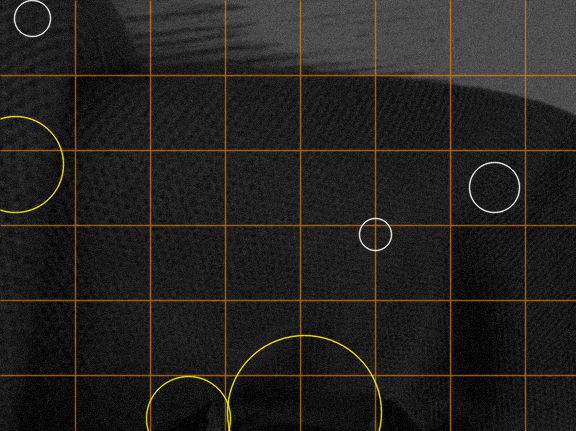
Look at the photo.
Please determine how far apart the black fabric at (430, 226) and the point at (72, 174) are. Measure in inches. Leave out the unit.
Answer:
2
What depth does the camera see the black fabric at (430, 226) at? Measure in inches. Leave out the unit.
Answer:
4
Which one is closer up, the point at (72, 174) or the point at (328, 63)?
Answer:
point at (72, 174)
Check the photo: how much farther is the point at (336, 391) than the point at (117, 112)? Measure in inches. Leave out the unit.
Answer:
1
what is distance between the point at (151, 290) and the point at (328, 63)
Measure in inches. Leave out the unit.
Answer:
2
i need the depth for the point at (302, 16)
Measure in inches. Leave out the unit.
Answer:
4
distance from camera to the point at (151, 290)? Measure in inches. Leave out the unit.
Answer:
3
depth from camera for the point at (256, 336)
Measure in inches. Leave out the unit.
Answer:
3
